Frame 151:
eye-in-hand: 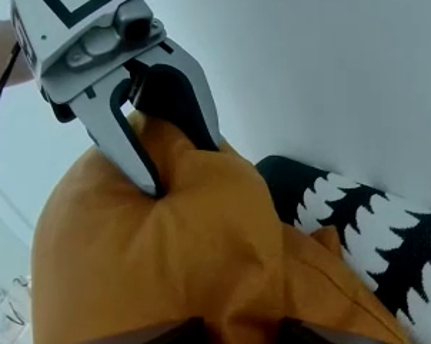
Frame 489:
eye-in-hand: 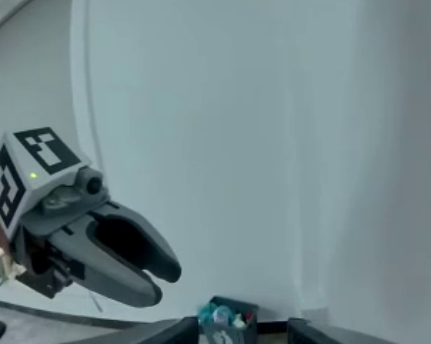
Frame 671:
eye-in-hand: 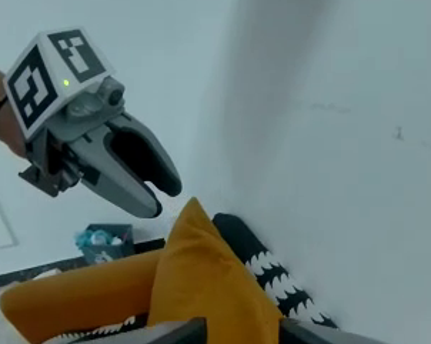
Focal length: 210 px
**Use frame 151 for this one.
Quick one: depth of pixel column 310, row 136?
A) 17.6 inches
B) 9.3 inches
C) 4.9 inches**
B)

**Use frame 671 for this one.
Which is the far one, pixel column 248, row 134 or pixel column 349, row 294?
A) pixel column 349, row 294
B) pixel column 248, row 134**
B)

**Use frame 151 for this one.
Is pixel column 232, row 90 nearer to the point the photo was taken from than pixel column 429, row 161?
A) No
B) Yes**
A)

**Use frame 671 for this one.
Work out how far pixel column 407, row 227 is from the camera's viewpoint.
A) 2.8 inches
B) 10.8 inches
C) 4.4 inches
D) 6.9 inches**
D)

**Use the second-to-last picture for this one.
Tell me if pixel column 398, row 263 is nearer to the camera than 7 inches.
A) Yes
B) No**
B)

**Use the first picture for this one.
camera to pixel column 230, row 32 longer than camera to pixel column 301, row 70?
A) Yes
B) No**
A)

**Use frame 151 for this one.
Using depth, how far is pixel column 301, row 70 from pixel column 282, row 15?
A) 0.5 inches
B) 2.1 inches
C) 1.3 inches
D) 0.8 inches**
B)

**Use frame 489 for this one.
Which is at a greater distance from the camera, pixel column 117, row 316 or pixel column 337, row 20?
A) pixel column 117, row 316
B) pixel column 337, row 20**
A)

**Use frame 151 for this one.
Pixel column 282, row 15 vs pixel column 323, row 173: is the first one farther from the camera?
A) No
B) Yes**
A)

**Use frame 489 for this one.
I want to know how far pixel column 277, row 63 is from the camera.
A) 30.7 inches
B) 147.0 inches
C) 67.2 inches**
A)

